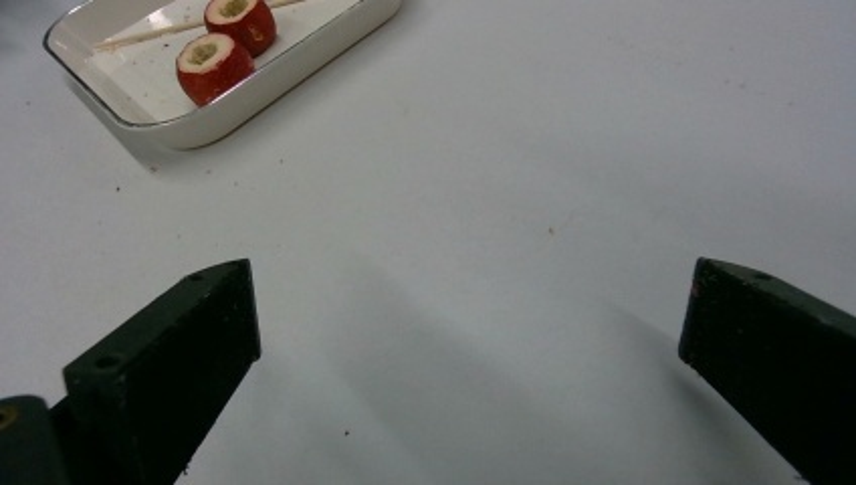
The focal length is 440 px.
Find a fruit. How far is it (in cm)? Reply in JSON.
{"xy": [215, 65], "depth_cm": 17.0}
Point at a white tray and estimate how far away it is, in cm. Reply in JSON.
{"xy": [126, 75], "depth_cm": 21.7}
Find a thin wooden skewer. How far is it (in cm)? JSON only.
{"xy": [112, 45], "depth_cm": 23.8}
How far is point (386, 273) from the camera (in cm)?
13.0
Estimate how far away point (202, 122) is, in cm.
16.5
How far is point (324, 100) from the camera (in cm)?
18.3
